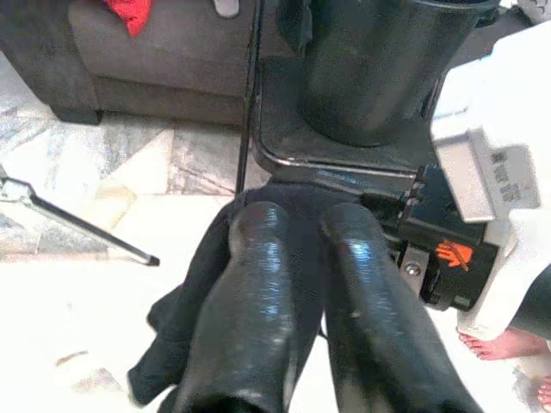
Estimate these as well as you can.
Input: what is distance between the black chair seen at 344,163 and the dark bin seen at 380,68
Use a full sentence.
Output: The straight-line distance between the black chair seen at 344,163 and the dark bin seen at 380,68 is 0.17 meters.
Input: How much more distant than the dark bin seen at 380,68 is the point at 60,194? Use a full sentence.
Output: The depth of the point at 60,194 minus the depth of the dark bin seen at 380,68 comes out to 0.40 meters.
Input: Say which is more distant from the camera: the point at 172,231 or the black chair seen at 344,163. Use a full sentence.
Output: Seen from the camera, of the point at 172,231 and the black chair seen at 344,163 the further one is the point at 172,231.
